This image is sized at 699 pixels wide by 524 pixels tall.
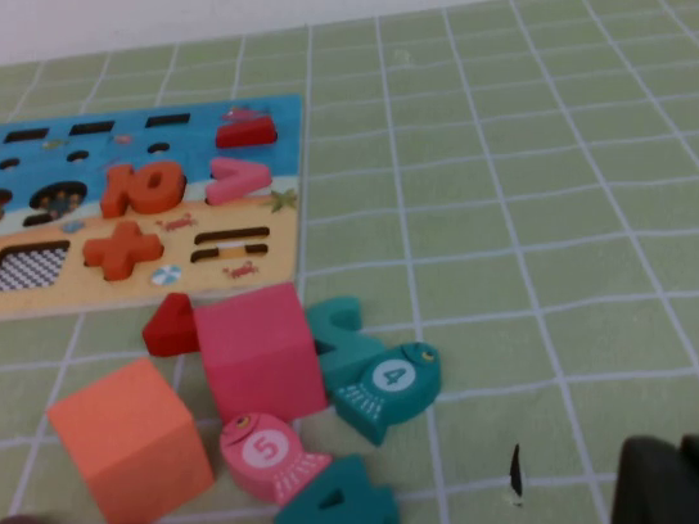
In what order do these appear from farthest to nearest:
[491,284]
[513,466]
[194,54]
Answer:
[194,54]
[491,284]
[513,466]

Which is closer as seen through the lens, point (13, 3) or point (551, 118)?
point (551, 118)

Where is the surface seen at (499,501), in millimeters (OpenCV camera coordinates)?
(46, 74, 240)

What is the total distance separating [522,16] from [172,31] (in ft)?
0.78

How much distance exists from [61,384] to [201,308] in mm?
71

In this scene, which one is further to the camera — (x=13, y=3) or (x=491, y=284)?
(x=13, y=3)

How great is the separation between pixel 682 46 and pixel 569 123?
0.361 ft

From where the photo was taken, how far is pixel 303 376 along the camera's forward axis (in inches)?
10.33

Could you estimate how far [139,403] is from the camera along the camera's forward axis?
0.795 ft

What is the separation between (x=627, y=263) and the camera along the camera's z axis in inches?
12.55

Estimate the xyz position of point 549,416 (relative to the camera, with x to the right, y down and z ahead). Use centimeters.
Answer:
(6.8, 5.3, 26.3)

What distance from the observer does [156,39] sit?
548 mm

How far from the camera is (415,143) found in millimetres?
411

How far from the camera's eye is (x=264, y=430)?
0.26 metres

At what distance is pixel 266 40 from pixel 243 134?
141 millimetres

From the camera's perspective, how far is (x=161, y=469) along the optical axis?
0.782 feet

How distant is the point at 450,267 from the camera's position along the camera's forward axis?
1.077 feet

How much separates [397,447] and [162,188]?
0.19m

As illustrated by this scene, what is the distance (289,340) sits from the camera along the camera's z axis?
25.6cm

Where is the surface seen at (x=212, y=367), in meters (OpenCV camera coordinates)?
(-0.044, 0.034, 0.250)

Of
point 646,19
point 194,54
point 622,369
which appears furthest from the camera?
point 194,54

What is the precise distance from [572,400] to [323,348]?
0.09m

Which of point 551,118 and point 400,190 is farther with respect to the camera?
point 551,118
